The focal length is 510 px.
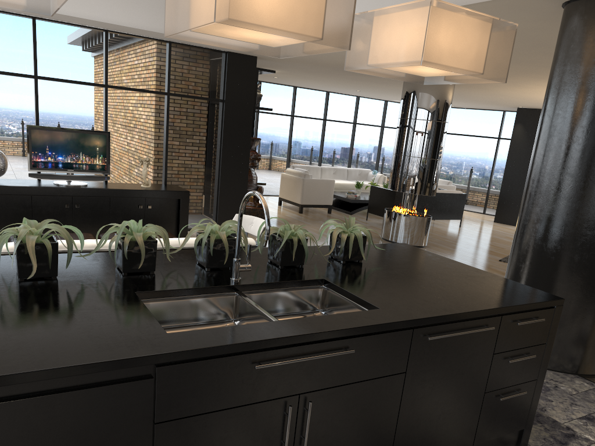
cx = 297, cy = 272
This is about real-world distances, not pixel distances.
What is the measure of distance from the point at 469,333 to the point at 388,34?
1.35 meters

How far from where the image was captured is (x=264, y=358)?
1702mm

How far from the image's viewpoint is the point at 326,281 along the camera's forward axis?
2430mm

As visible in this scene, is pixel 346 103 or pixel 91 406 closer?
pixel 91 406

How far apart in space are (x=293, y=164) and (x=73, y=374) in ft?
40.6

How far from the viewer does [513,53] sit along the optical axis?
17.9ft

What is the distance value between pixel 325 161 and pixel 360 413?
12.4 m

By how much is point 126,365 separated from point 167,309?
632 mm

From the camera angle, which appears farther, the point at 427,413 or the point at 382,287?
the point at 382,287

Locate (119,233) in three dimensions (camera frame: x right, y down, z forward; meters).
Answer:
(-0.73, -0.16, 2.11)

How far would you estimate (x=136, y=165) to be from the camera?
7524 millimetres

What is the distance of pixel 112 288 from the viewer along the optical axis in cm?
200

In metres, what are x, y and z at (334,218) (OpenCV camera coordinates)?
(0.78, -1.15, 10.86)

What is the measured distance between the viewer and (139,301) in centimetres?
191

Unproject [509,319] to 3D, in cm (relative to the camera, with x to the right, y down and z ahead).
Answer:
(97, 22, 235)

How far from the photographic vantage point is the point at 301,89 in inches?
507

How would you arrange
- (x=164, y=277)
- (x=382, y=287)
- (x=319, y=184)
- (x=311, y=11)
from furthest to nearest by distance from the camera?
1. (x=319, y=184)
2. (x=382, y=287)
3. (x=164, y=277)
4. (x=311, y=11)

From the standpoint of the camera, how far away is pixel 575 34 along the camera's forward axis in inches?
132

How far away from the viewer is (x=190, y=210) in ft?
26.7

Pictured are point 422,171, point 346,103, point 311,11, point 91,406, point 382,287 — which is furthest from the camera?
point 346,103

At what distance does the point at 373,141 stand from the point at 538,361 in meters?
12.6

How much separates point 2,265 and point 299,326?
1295mm
